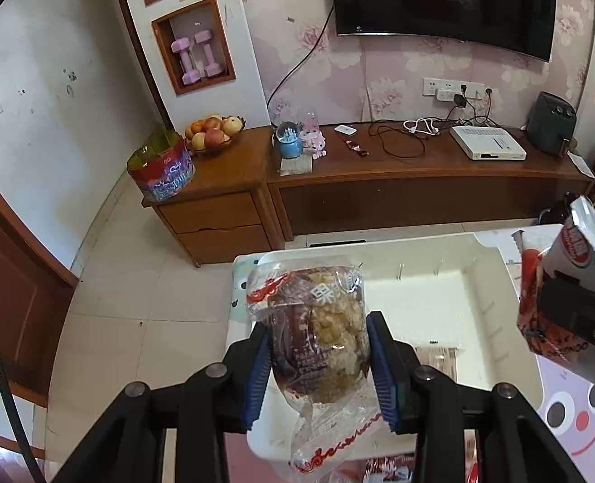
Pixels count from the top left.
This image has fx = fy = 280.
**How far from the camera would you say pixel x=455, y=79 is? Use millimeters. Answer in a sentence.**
The estimated depth of pixel x=455, y=79 from the camera is 997mm.

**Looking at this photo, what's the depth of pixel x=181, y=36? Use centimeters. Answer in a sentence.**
The estimated depth of pixel x=181, y=36 from the camera is 88.5cm.

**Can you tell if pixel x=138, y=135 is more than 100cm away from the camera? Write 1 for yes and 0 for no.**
1

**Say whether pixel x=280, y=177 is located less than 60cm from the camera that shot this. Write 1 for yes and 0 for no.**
0

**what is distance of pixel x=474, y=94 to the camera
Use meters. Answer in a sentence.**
Along the camera's viewing axis, pixel x=474, y=94 is 1.027m out.

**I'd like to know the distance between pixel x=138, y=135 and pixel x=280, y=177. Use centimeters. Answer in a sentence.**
The straight-line distance between pixel x=138, y=135 and pixel x=280, y=177 is 196.2cm.

